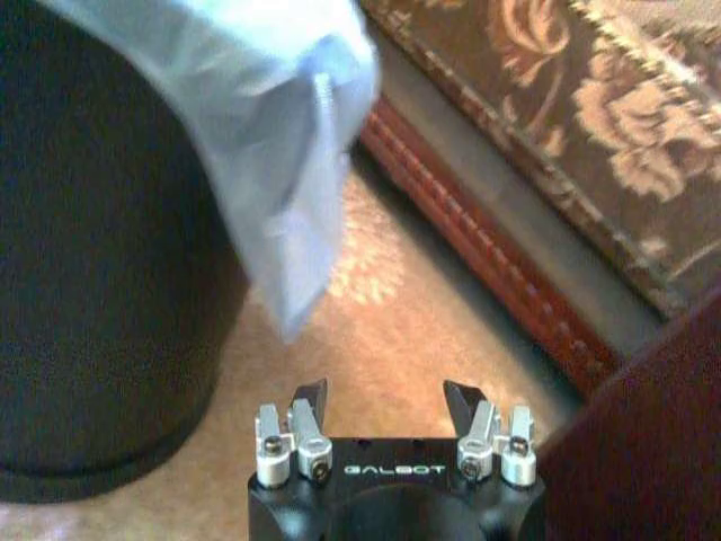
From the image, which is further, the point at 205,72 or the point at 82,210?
the point at 82,210

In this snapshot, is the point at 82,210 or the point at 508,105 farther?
the point at 508,105

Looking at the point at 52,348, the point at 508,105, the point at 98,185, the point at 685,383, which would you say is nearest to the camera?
the point at 98,185

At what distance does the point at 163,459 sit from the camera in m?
0.29

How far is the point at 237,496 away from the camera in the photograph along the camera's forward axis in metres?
0.31

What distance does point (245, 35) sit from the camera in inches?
5.37

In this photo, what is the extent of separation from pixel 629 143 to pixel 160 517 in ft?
2.20

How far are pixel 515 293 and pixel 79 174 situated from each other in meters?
0.70

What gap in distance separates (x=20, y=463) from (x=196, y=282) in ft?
0.44

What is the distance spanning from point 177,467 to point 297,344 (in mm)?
185

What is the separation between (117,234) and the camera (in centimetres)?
17.7

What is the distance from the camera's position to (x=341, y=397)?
1.467 ft

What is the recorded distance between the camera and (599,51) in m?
0.55

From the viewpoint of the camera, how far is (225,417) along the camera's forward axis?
343 mm

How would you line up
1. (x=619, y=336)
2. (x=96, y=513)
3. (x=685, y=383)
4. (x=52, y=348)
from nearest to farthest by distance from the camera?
(x=52, y=348) < (x=96, y=513) < (x=685, y=383) < (x=619, y=336)

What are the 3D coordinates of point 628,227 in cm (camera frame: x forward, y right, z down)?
(55.1, 40.0, -5.8)

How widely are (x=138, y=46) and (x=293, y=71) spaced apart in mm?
56

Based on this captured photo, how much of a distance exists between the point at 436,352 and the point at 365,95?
46.9 cm

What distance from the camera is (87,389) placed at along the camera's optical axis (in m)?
0.21

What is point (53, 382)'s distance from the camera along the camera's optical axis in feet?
0.66

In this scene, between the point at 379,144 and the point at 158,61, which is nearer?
the point at 158,61

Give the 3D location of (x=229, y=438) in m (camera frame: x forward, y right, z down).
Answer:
(0.333, -0.122, 0.110)

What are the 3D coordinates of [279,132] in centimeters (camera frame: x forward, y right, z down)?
(15.9, -3.6, -4.7)
